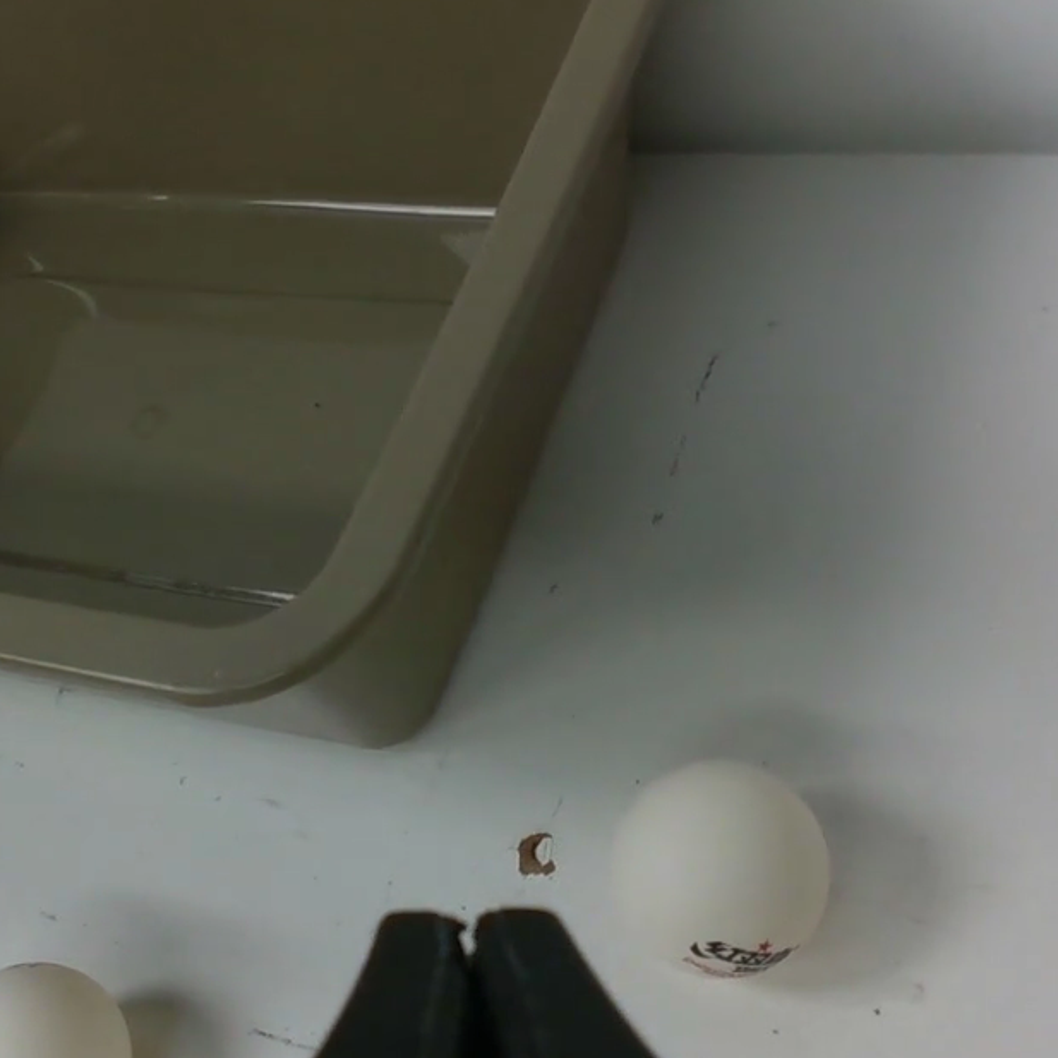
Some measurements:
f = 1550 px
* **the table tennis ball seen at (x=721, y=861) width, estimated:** 3.9 centimeters
